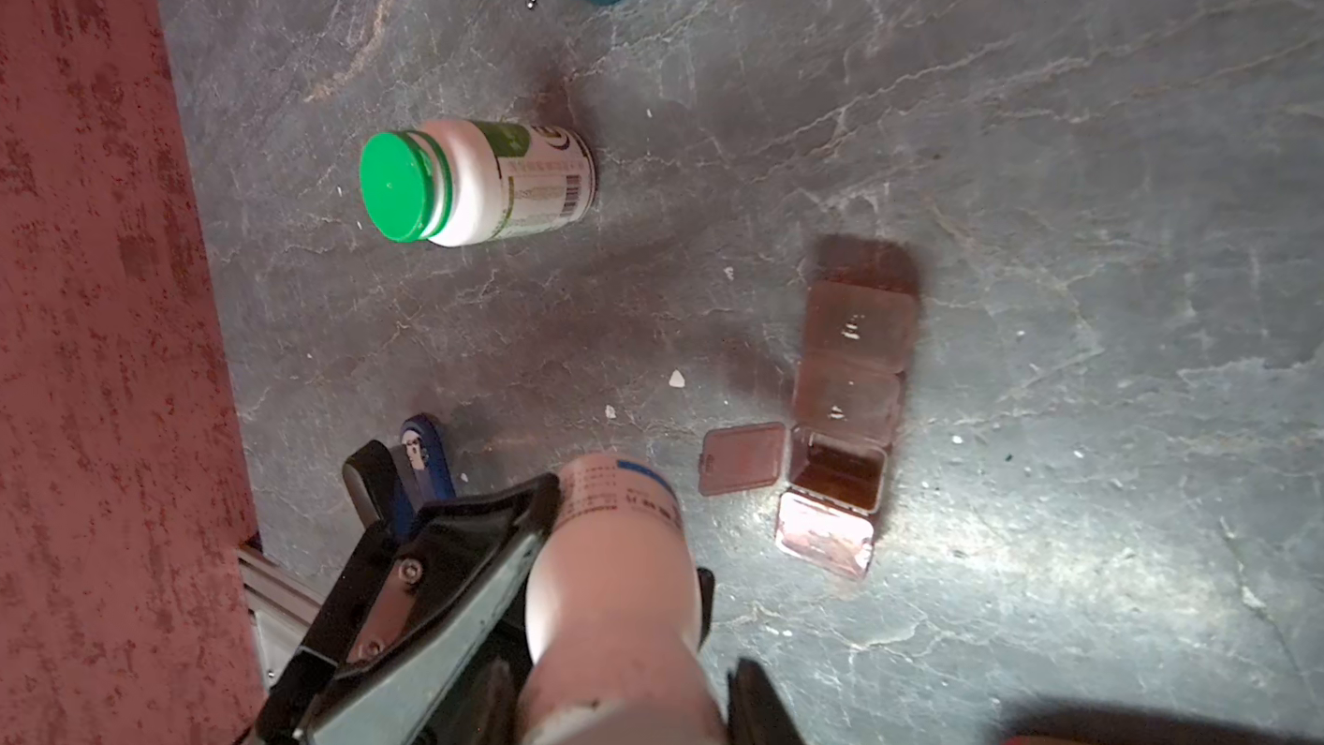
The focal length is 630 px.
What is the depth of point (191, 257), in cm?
64.8
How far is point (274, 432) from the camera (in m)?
0.591
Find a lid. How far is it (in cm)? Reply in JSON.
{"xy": [392, 163], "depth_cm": 24.5}
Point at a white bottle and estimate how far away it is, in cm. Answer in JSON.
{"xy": [455, 183], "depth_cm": 25.2}
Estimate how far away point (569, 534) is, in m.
0.115
